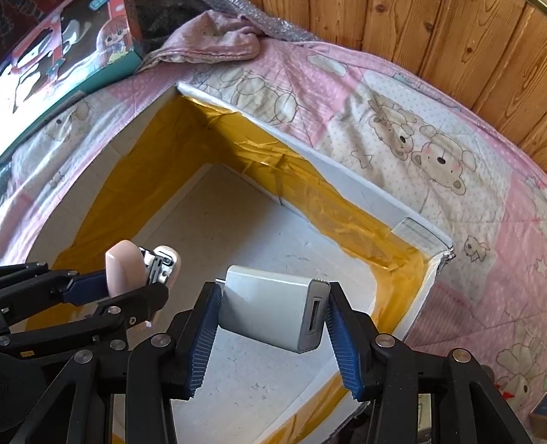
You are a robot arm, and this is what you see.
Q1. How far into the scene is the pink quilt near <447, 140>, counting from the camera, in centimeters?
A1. Approximately 28.4 cm.

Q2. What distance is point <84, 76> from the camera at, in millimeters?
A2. Point <84, 76> sits about 291 mm away.

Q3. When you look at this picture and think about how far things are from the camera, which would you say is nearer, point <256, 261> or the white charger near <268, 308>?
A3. the white charger near <268, 308>

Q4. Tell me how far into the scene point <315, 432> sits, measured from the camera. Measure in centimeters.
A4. About 9.6 cm.

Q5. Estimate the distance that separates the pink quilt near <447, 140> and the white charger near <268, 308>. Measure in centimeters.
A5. Somewhere around 32.3 cm.

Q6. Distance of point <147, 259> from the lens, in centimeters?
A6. The camera is 15.9 cm from point <147, 259>.

